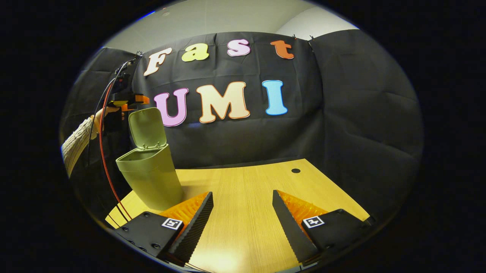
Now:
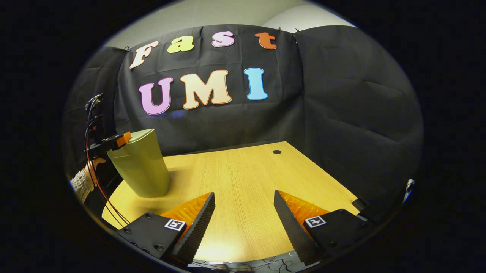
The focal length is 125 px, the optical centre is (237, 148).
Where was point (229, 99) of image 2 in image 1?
[247, 114]
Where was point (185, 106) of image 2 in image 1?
[201, 119]
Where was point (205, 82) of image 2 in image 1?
[222, 95]
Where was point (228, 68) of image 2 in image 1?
[245, 80]
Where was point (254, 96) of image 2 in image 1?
[274, 111]
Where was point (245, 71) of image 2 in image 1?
[263, 83]
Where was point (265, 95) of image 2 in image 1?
[285, 110]
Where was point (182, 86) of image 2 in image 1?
[198, 98]
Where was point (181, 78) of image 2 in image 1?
[197, 89]
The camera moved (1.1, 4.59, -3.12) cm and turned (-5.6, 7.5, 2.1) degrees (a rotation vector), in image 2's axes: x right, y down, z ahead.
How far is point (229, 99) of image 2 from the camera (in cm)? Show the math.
In image 1: (247, 114)
Lens distortion: too large to triangulate
Depth ≈ 81.7 cm
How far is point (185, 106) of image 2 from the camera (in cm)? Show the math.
In image 1: (201, 119)
Lens distortion: too large to triangulate
Depth ≈ 78.0 cm
